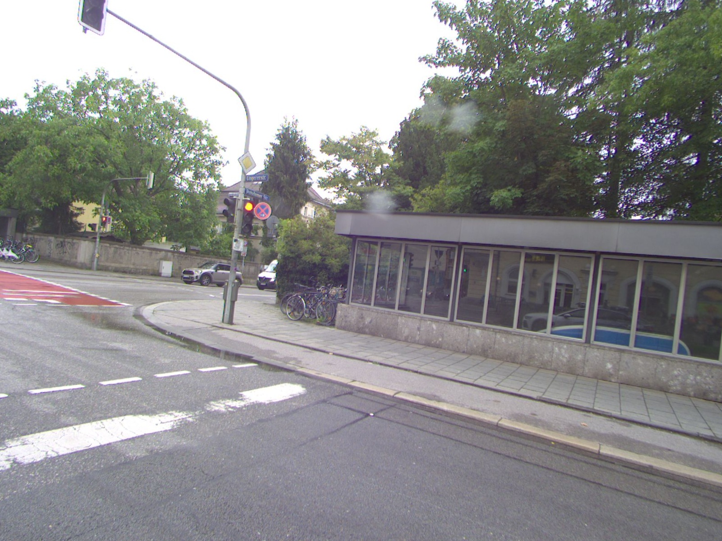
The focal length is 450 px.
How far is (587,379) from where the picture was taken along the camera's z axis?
881 cm

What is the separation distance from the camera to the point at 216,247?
36444mm

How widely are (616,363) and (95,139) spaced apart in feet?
89.0

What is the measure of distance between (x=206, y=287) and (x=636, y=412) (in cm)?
2278

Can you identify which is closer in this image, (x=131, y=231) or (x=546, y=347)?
(x=546, y=347)

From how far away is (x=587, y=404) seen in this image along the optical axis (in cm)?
688

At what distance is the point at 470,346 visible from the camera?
10.2 meters

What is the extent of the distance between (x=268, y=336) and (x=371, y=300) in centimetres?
463

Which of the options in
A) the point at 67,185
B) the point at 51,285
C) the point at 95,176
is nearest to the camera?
the point at 51,285

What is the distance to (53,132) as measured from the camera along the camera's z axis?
78.6 feet

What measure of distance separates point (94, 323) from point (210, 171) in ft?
91.3

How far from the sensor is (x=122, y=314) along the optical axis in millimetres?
10648

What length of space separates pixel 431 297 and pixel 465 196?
3553 mm

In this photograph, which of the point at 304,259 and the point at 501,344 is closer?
the point at 501,344

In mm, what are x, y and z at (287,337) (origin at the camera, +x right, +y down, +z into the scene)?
(-1631, 1432, 9797)

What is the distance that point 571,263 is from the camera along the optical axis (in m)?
12.6

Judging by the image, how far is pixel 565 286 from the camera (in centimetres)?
1297

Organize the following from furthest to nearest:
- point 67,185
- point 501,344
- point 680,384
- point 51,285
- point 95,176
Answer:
point 95,176 > point 67,185 > point 51,285 > point 501,344 > point 680,384

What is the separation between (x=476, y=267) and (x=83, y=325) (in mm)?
10796

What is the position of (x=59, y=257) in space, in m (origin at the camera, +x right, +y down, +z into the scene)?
(-19.51, -0.79, 28.28)

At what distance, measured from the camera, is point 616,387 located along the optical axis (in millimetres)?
8407

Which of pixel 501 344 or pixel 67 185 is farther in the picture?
pixel 67 185

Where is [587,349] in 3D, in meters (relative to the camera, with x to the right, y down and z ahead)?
(4.53, 1.53, 9.00)
